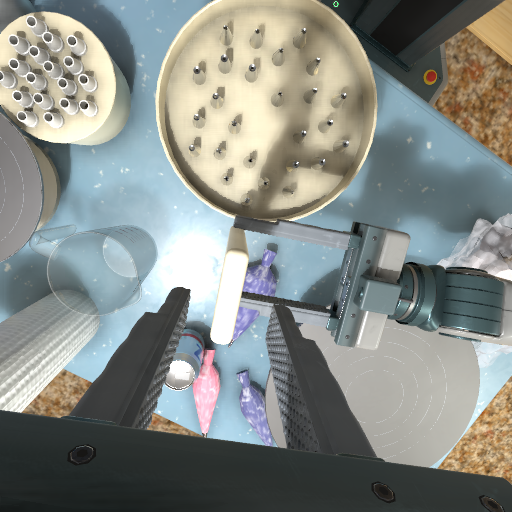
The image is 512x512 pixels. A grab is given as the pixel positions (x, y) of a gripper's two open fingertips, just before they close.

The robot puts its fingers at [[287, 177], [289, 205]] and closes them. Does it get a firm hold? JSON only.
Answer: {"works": true}

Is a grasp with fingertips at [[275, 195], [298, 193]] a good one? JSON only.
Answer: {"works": true}

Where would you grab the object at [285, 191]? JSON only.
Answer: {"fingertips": [[276, 192], [297, 192]]}

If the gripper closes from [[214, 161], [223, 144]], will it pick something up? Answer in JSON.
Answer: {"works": true}

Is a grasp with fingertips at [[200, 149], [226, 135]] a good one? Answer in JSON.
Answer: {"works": false, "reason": "slips"}

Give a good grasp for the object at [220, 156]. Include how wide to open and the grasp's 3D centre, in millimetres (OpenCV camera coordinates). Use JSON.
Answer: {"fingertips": [[213, 143], [226, 164]], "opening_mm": 33, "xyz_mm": [-52, -148, 486]}

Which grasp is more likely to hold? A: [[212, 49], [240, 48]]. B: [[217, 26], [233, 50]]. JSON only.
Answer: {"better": "B", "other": "slips"}

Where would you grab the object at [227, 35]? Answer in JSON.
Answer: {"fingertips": [[212, 38], [239, 38]]}

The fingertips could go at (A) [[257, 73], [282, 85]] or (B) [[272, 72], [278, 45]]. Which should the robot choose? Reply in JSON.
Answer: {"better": "B", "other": "misses"}

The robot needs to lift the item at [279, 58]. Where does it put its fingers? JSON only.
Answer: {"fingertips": [[274, 71], [281, 48]]}

